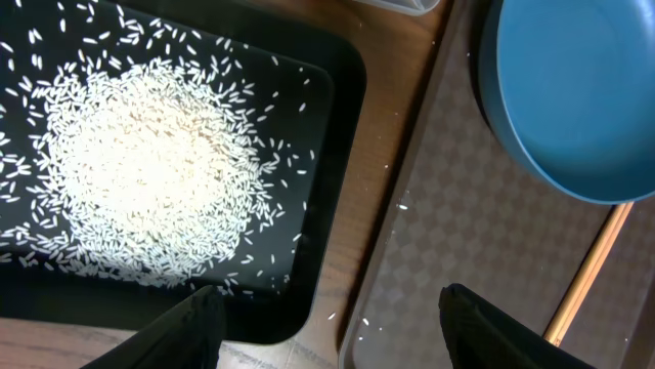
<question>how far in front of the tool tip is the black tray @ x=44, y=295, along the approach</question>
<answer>74 mm ahead.</answer>
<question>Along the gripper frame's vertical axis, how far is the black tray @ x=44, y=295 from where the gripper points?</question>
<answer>It's 72 mm down in the gripper's frame.</answer>
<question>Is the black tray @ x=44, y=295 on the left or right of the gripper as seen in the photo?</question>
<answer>Left.</answer>
